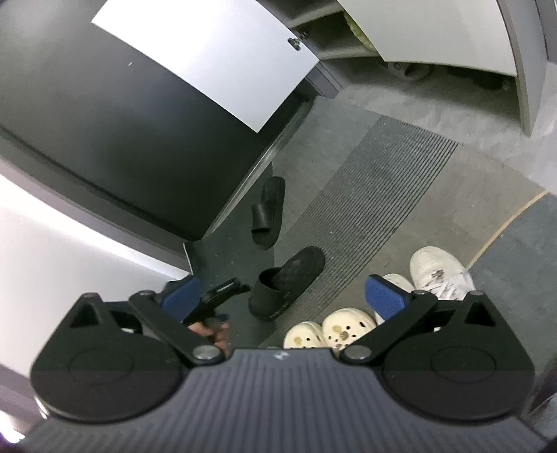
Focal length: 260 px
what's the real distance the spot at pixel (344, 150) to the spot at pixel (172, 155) They're about 69.6 centimeters apart.
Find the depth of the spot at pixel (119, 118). Maybe 82.2 centimeters.
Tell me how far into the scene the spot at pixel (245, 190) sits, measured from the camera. The camera is 113.2 centimeters from the spot at pixel (245, 190).
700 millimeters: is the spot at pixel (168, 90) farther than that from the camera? yes
